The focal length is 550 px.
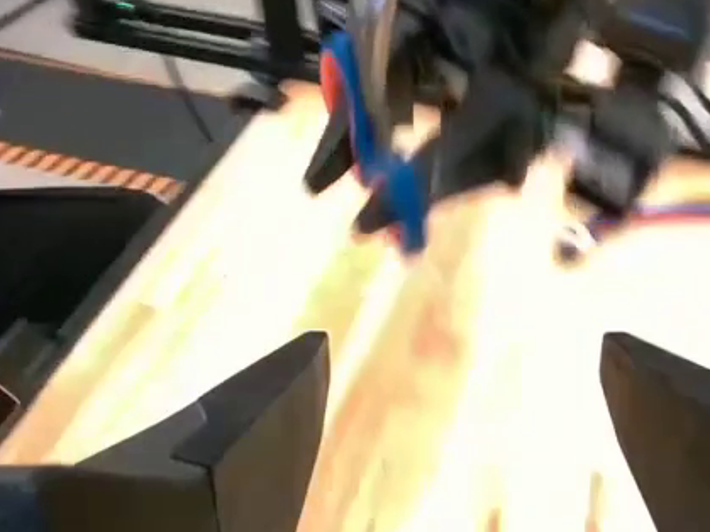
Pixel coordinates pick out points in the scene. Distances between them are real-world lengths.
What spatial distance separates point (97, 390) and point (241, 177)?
0.220 meters

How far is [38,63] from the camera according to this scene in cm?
208.1

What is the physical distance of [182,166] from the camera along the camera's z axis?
5.455ft

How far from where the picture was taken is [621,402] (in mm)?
92

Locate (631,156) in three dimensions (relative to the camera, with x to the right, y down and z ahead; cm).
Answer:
(11.0, -4.4, 20.7)

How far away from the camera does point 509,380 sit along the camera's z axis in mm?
374

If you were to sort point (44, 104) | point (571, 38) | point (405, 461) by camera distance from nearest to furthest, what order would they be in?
1. point (571, 38)
2. point (405, 461)
3. point (44, 104)

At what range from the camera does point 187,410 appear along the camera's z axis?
7.3 centimetres

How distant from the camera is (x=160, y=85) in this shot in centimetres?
196.8

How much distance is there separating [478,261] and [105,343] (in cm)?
28.5

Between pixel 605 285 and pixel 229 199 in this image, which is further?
pixel 229 199

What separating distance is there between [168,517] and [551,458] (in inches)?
13.22

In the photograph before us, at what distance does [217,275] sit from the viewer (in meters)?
0.447

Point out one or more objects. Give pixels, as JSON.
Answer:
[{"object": "scissors", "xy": [371, 136]}]

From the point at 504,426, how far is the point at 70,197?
0.627m

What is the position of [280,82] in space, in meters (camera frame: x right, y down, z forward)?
(-0.079, -0.201, 0.605)

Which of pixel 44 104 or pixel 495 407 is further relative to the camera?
pixel 44 104

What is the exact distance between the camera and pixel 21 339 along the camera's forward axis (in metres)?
0.393
